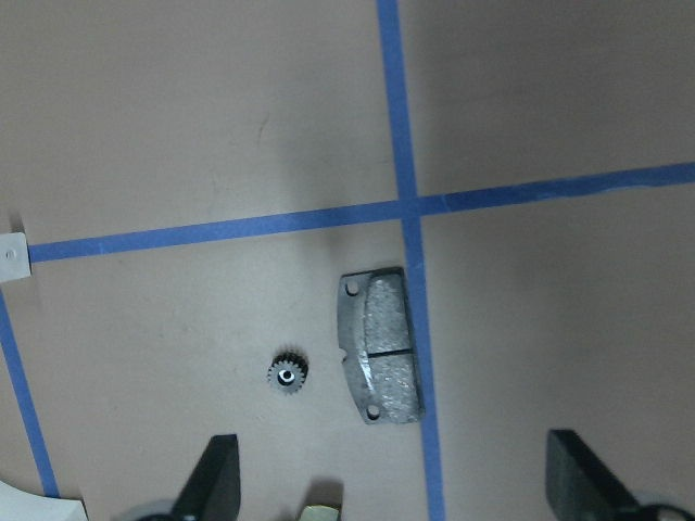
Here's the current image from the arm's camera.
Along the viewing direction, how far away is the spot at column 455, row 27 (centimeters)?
It's about 24.2 centimeters away.

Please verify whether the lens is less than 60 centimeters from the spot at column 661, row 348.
Yep.

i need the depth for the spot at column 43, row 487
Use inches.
It's roughly 12.6 inches from the lens.

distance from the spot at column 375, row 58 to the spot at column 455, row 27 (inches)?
That's roughly 1.6 inches.

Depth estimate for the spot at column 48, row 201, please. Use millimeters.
The spot at column 48, row 201 sits about 276 millimeters away.

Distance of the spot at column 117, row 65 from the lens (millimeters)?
Approximately 257 millimeters.

